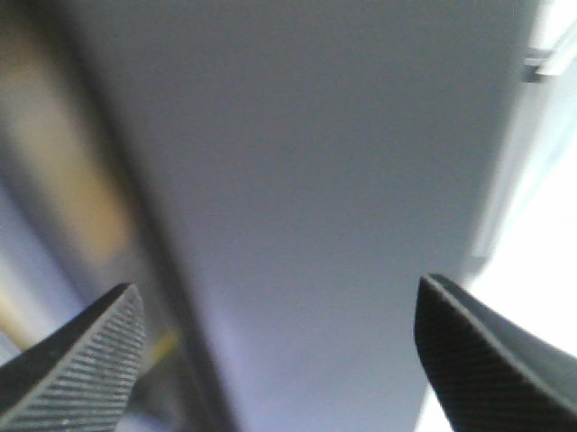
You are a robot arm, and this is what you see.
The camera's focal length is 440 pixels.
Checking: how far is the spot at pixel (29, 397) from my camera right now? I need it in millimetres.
67 mm
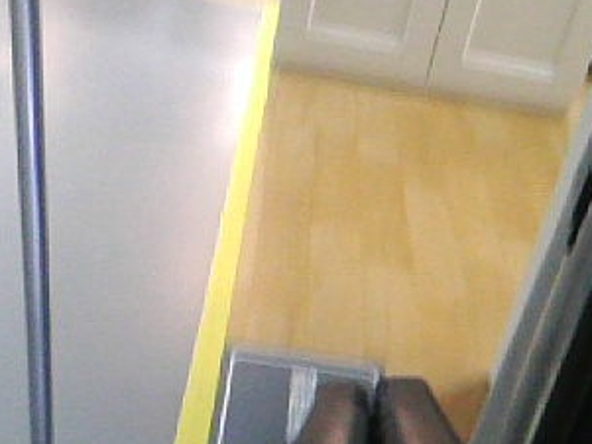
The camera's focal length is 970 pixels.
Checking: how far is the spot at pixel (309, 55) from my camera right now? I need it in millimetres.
2949 mm
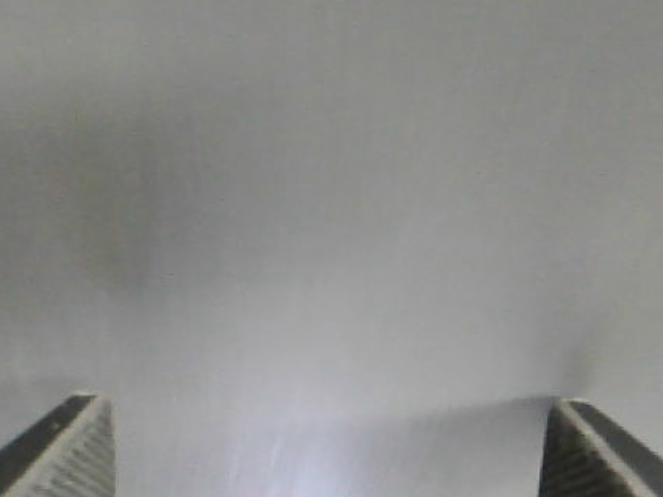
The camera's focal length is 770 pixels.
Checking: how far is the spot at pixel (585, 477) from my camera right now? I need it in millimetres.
102 mm
